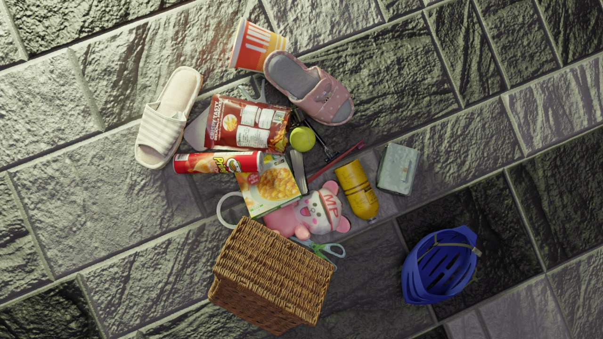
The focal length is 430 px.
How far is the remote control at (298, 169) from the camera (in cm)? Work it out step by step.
Opposite edges: (294, 149), (304, 195)
Real span across the view ≈ 11.9 cm
Span in pixels = √((304 - 294)² + (195 - 149)²) = 47 px
Depth = focal length · real span / span in pixels = 430 · 11.9 / 47 = 108.9 cm
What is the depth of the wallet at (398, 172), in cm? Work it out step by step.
Opposite edges: (403, 145), (391, 193)
Real span across the view ≈ 12.9 cm
Span in pixels = √((403 - 391)² + (193 - 145)²) = 49 px
Depth = focal length · real span / span in pixels = 430 · 12.9 / 49 = 113.2 cm
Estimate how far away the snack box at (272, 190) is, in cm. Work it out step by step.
Opposite edges: (240, 192), (292, 170)
Real span across the view ≈ 13.9 cm
Span in pixels = √((292 - 240)² + (192 - 170)²) = 56 px
Depth = focal length · real span / span in pixels = 430 · 13.9 / 56 = 106.7 cm
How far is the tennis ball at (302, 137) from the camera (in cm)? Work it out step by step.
Opposite edges: (289, 139), (316, 139)
Real span across the view ≈ 6.8 cm
Span in pixels = 316 - 289 = 27 px
Depth = focal length · real span / span in pixels = 430 · 6.8 / 27 = 108.3 cm
